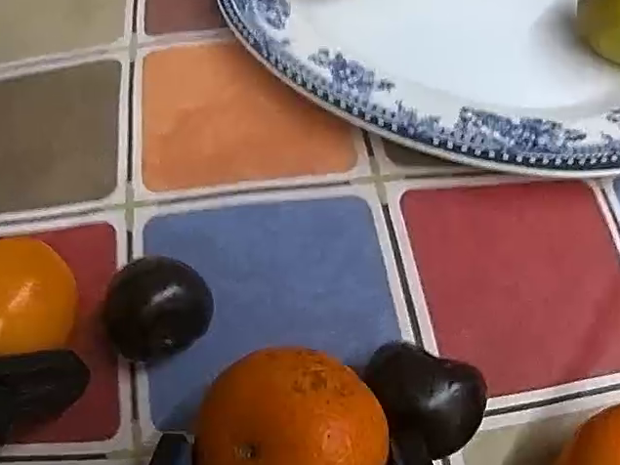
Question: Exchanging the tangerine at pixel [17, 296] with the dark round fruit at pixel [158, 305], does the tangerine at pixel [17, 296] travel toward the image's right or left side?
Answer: right

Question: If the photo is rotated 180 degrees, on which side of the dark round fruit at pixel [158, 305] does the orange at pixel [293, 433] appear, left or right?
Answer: left

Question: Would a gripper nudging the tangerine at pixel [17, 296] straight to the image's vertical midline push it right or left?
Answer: right

